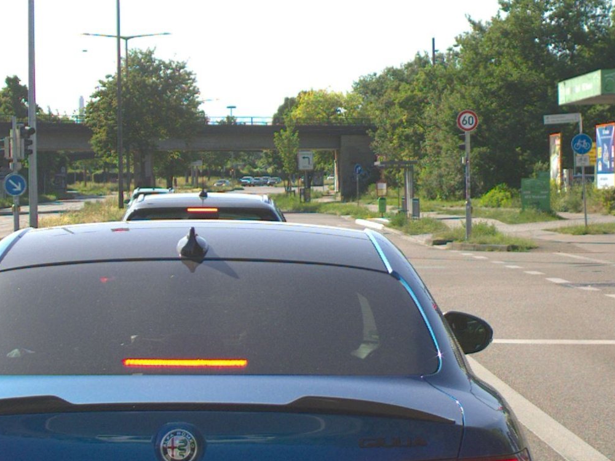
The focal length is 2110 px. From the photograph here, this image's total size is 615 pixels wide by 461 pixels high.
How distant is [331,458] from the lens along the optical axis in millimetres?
4606

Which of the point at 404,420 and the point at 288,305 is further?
the point at 288,305

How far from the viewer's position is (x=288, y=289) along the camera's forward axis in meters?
5.06

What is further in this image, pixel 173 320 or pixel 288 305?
pixel 288 305

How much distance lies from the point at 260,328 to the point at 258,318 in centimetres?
2

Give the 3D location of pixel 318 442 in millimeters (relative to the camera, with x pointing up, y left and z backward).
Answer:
(-459, -24, -4598)

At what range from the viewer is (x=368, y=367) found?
5.04 meters

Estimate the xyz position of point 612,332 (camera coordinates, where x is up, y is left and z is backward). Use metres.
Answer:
(-1.08, -3.26, -22.65)

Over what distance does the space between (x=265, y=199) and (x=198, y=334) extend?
1118 cm

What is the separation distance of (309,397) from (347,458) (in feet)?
1.08

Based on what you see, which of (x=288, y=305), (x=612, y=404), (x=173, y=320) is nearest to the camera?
(x=173, y=320)

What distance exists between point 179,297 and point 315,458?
631 millimetres

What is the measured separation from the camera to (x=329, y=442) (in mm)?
4586

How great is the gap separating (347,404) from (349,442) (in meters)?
0.40

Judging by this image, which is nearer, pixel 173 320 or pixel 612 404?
pixel 173 320

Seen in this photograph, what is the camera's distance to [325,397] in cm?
490

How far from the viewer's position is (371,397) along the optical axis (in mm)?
4917

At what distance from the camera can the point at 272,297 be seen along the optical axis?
5165mm

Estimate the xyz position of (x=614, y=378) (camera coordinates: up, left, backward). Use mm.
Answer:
(-1212, -2533, -17450)

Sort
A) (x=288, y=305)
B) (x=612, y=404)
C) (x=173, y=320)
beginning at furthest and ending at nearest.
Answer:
1. (x=612, y=404)
2. (x=288, y=305)
3. (x=173, y=320)

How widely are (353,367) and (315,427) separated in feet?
1.56

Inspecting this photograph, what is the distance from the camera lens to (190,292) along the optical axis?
503 centimetres

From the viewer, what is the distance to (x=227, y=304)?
16.4 ft
